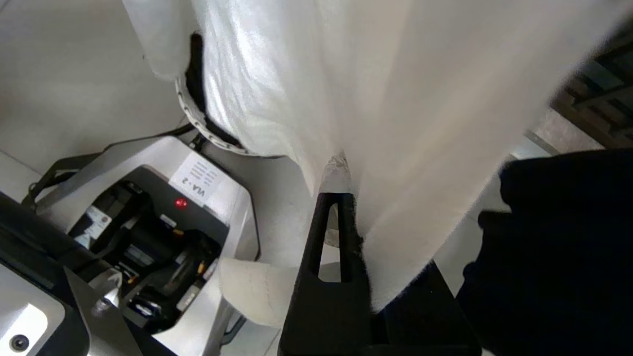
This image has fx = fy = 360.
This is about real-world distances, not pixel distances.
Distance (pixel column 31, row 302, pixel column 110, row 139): 96.1 cm
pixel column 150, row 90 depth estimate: 111.7 cm
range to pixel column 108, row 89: 110.3 cm
